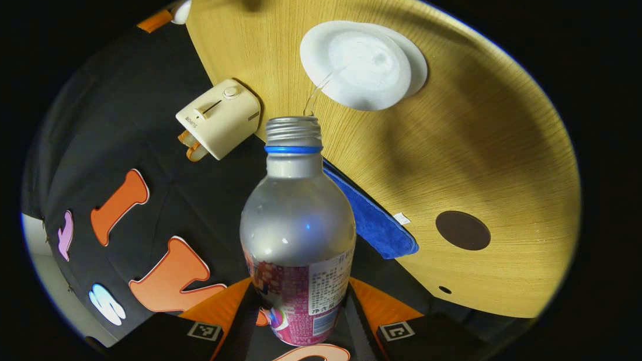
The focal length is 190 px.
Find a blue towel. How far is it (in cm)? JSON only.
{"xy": [380, 229], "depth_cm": 39.9}
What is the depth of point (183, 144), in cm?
52.3
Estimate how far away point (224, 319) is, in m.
0.078
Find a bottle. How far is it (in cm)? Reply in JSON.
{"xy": [297, 232], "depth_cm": 7.8}
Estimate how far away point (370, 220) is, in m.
0.403
